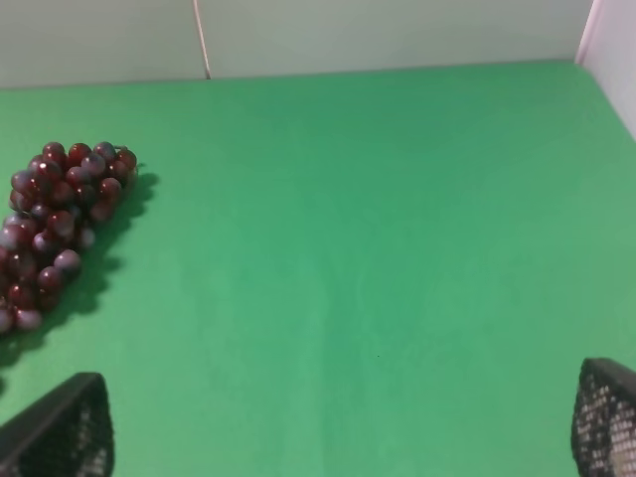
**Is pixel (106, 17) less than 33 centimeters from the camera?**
No

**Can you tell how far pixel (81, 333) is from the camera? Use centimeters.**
43.3

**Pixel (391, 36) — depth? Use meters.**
0.647

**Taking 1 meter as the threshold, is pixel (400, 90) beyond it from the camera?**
No

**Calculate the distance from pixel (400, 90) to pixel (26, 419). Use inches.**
23.6

